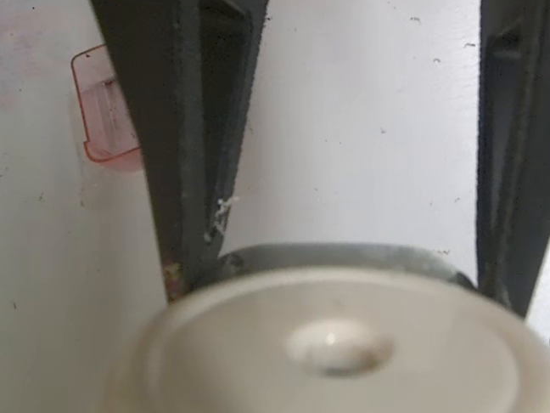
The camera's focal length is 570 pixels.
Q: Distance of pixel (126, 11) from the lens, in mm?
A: 98mm
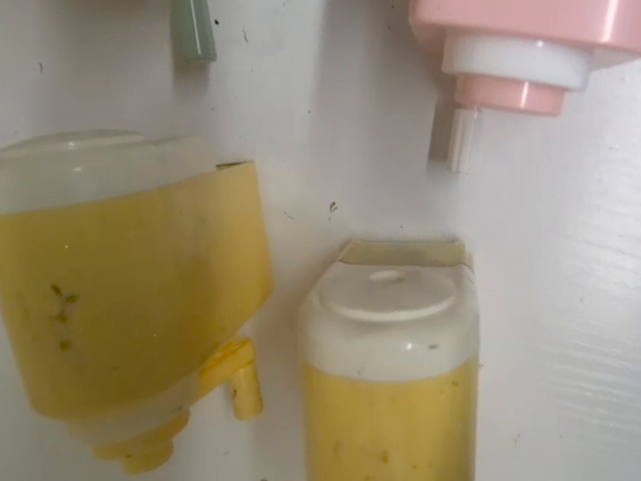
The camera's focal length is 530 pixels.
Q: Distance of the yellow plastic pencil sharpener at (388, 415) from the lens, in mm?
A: 116mm
